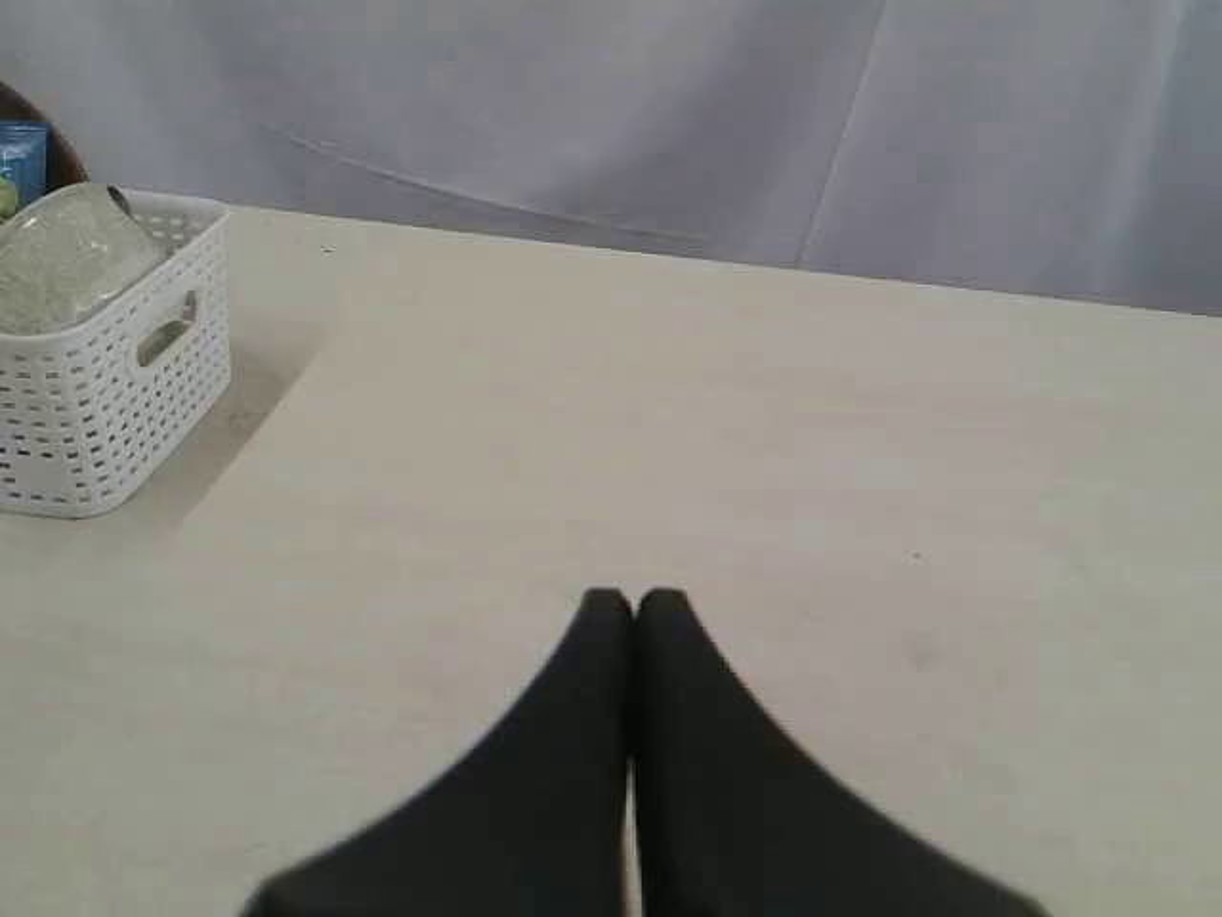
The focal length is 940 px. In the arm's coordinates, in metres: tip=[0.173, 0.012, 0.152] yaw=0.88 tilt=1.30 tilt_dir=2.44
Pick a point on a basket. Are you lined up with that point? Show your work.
Basket: pixel (104, 396)
Where the gripper would land if lowered vertically: below the image
Offset right in the image ≈ -0.196 m
Offset up in the image ≈ 0.237 m
Image right, in the arm's axes = (cos(yaw), sin(yaw)) = (cos(0.88), sin(0.88)) = (0.637, 0.771)
Image up, in the arm's axes = (-sin(yaw), cos(yaw)) = (-0.771, 0.637)
Move = offset right · image right + offset up · image up = -0.196 · (0.637, 0.771) + 0.237 · (-0.771, 0.637) = (-0.308, 0.000) m
Target = tip + move = (0.173, 0.012) + (-0.308, 0.000) = (-0.135, 0.012) m
Length of the move = √((-0.308)² + 0.000²) = 0.308 m
Lined up (within 0.02 m)? 0.308 ≥ 0.02, so no
